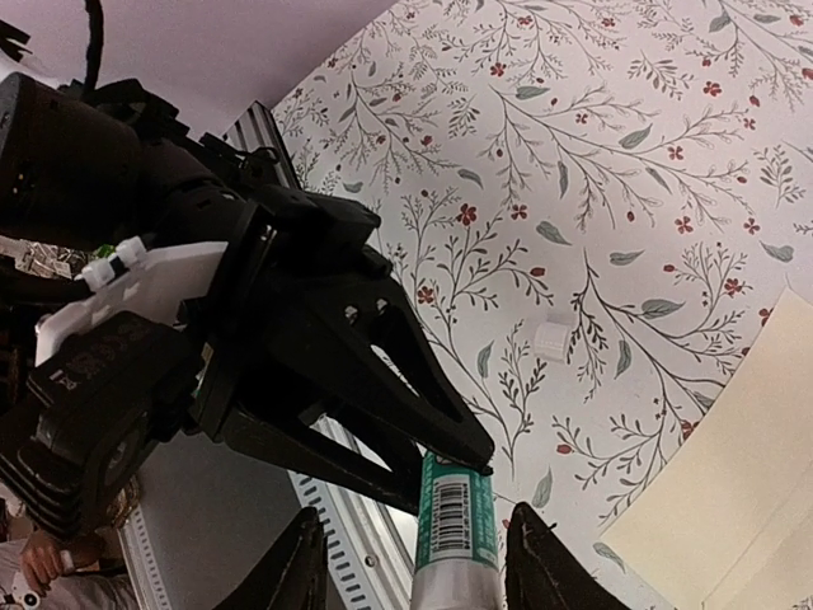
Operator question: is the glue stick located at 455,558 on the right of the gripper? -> yes
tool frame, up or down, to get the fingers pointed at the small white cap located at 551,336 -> down
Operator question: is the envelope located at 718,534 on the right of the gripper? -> yes
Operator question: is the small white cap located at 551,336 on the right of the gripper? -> yes
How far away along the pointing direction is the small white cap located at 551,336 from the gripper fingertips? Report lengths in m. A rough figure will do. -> approximately 0.19 m
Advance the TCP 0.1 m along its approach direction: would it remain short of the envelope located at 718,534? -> no
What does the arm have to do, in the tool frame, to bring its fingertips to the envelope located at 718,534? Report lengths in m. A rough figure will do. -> 0.20 m to the right, 0.14 m down, 0.06 m forward
